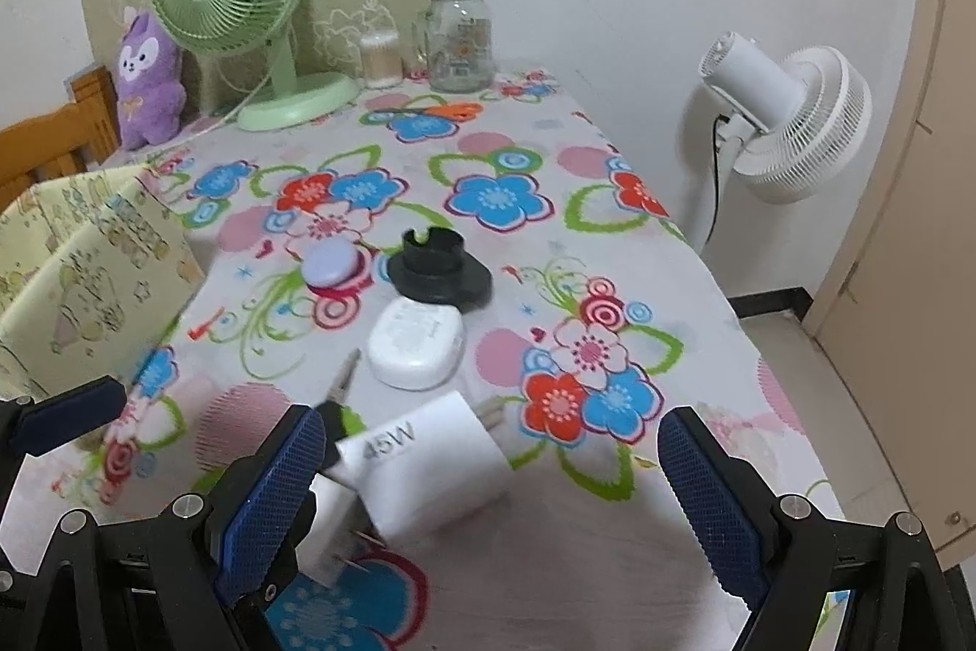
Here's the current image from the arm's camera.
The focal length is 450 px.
Q1. After rotating the image 360 degrees, does the lilac disc near (331,262) appear to the left of the white floor fan near (788,123)?
Options: no | yes
A1. yes

Q2. Turn the picture upside down. Is the lilac disc near (331,262) now to the right or left of the white floor fan near (788,123)?
Options: left | right
A2. right

Q3. Suppose the lilac disc near (331,262) were placed in the white floor fan near (788,123)'s spot. Would it appear smaller in the camera image than it does now?
Options: yes | no
A3. yes

